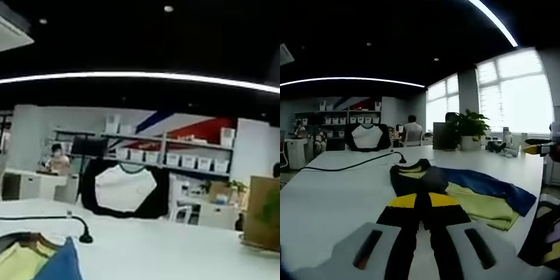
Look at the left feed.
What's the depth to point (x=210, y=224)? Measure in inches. 110.6 in
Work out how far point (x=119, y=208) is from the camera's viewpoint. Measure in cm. 122.9 cm
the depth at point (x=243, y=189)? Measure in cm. 305.6 cm
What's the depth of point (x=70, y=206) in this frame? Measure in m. 1.208 m
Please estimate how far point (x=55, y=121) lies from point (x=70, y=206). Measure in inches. 212.9 in
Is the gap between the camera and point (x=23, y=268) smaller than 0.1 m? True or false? False
